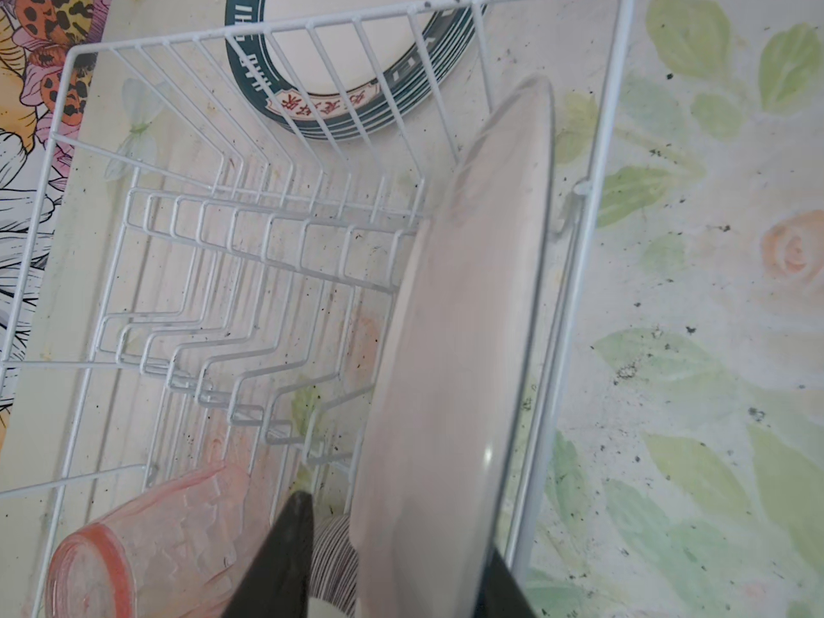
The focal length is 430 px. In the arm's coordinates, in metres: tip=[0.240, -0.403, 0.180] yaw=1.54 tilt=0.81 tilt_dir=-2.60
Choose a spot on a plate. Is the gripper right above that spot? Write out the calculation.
Plate: at (450, 505)
Spot straight below the gripper: (520, 423)
Gap right in the picture ≈ 0.028 m (measured in the arm's xy plane; from this camera angle, the point appears left of the landing spot)
Gap up in the picture ≈ 0.014 m (measured in the arm's xy plane; from this camera angle, the point appears below the landing spot)
Picture right, in the arm's axes = (cos(yaw), sin(yaw)) = (cos(1.54), sin(1.54)) = (0.031, 1.000)
Picture up, in the arm's axes = (-sin(yaw), cos(yaw)) = (-1.000, 0.031)
Move = gap right · picture right + gap up · picture up = 0.028 · (0.031, 1.000) + 0.014 · (-1.000, 0.031) = (-0.013, 0.028) m
New position = tip + move = (0.240, -0.403) + (-0.013, 0.028) = (0.227, -0.375) m
Length of the move = √((-0.013)² + 0.028²) = 0.031 m
Lined up (within 0.02 m)? 0.031 ≥ 0.02, so no
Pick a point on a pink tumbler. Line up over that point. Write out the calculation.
Pink tumbler: at (146, 572)
Spot straight below the gripper: (520, 423)
Gap right in the picture ≈ -0.160 m
Gap up in the picture ≈ -0.062 m
Picture right, in the arm's axes = (cos(yaw), sin(yaw)) = (cos(1.54), sin(1.54)) = (0.031, 1.000)
Picture up, in the arm's axes = (-sin(yaw), cos(yaw)) = (-1.000, 0.031)
Move = gap right · picture right + gap up · picture up = -0.160 · (0.031, 1.000) + (-0.062) · (-1.000, 0.031) = (0.057, -0.162) m
New position = tip + move = (0.240, -0.403) + (0.057, -0.162) = (0.297, -0.565) m
Length of the move = √(0.057² + (-0.162)²) = 0.172 m
Lined up before the move (within 0.02 m)? 0.172 ≥ 0.02, so no
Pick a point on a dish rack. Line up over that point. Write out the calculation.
Dish rack: at (262, 230)
Spot straight below the gripper: (520, 423)
Gap right in the picture ≈ -0.187 m
Gap up in the picture ≈ 0.126 m
Picture right, in the arm's axes = (cos(yaw), sin(yaw)) = (cos(1.54), sin(1.54)) = (0.031, 1.000)
Picture up, in the arm's axes = (-sin(yaw), cos(yaw)) = (-1.000, 0.031)
Move = gap right · picture right + gap up · picture up = -0.187 · (0.031, 1.000) + 0.126 · (-1.000, 0.031) = (-0.132, -0.183) m
New position = tip + move = (0.240, -0.403) + (-0.132, -0.183) = (0.108, -0.586) m
Length of the move = √((-0.132)² + (-0.183)²) = 0.226 m
Lined up before the move (within 0.02 m)? 0.226 ≥ 0.02, so no
